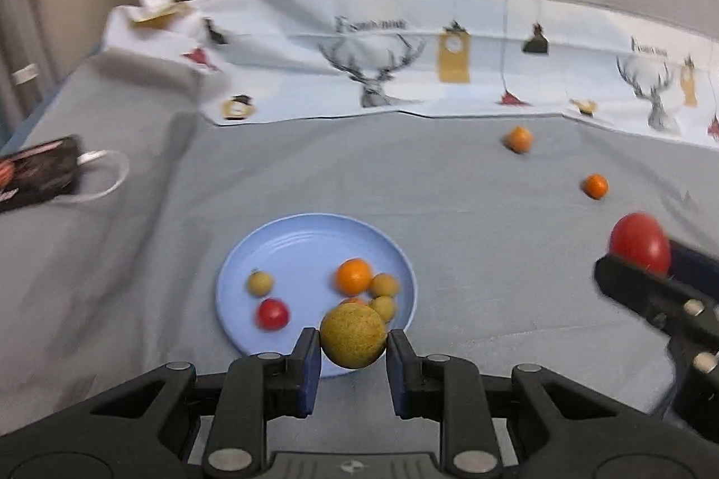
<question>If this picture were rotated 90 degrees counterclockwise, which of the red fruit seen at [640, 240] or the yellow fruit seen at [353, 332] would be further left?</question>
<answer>The red fruit</answer>
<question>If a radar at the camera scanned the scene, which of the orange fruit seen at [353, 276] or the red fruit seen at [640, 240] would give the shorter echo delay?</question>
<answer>The red fruit</answer>
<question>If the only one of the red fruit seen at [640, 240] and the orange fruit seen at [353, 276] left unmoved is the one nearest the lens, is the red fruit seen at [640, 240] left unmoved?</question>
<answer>Yes</answer>
